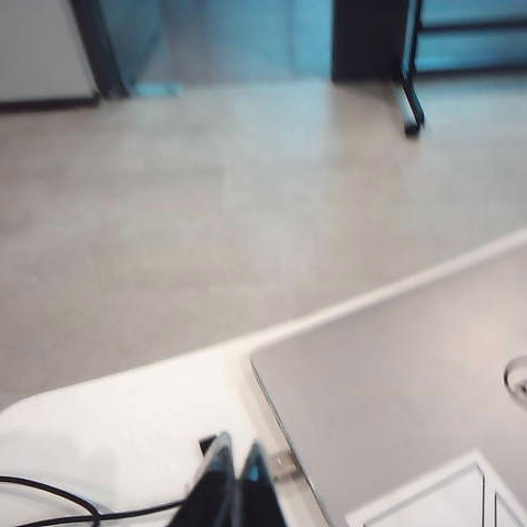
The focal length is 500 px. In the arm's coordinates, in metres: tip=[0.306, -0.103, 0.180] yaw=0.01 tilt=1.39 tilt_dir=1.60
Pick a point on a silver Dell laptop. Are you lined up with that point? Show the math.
Silver Dell laptop: pixel (463, 401)
Spot straight below the gripper: below the picture
Error right in the picture ≈ 0.101 m
Error up in the picture ≈ 0.148 m
Picture right, in the arm's axes = (cos(yaw), sin(yaw)) = (cos(0.01), sin(0.01)) = (1.000, 0.010)
Picture up, in the arm's axes = (-sin(yaw), cos(yaw)) = (-0.010, 1.000)
Move = error right × picture right + error up × picture up = 0.101 × (1.000, 0.010) + 0.148 × (-0.010, 1.000) = (0.100, 0.149) m
Target = tip + move = (0.306, -0.103) + (0.100, 0.149) = (0.406, 0.046) m
Length of the move = √(0.100² + 0.149²) = 0.179 m
Lined up (within 0.02 m)? 0.179 ≥ 0.02, so no
